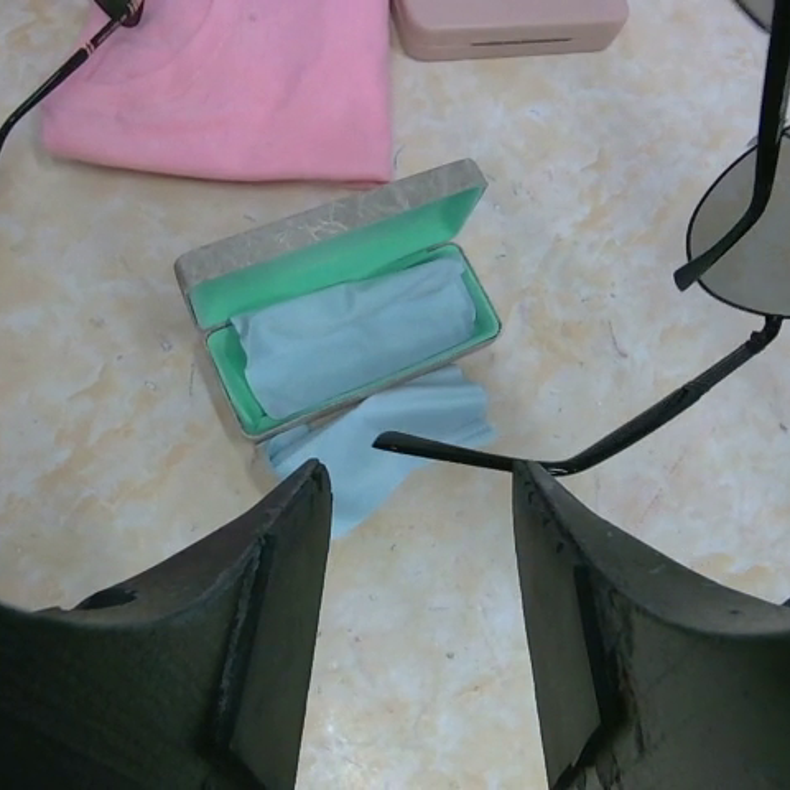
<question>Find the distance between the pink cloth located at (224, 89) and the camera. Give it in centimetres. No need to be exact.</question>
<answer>Roughly 38 cm.</answer>
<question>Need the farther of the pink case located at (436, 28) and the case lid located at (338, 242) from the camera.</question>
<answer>The pink case lies farther out.</answer>
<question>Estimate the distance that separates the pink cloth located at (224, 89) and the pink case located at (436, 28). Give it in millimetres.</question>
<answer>About 143 mm, straight-line.</answer>
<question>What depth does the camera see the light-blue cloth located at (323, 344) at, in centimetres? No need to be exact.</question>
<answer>Maybe 36 cm.</answer>
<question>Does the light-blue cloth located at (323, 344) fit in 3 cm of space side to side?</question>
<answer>no</answer>
